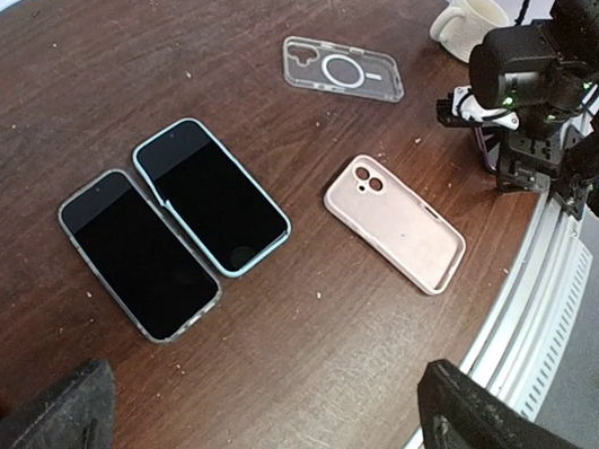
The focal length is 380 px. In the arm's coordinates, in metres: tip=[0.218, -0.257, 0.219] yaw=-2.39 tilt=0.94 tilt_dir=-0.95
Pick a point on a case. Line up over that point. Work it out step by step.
Case: at (368, 197)
Going straight down, the gripper lands at: (220, 381)
Error right in the picture: about 0.137 m
Error up in the picture: about 0.173 m
Picture right, in the arm's axes = (cos(yaw), sin(yaw)) = (cos(-2.39), sin(-2.39)) = (-0.731, -0.683)
Picture up, in the arm's axes = (-sin(yaw), cos(yaw)) = (0.683, -0.731)
Move = error right * picture right + error up * picture up = 0.137 * (-0.731, -0.683) + 0.173 * (0.683, -0.731) = (0.018, -0.220) m
Target = tip + move = (0.218, -0.257) + (0.018, -0.220) = (0.236, -0.477) m
Length of the move = sqrt(0.018^2 + (-0.220)^2) = 0.221 m
Lined up already (within 0.02 m)? 0.221 >= 0.02, so no
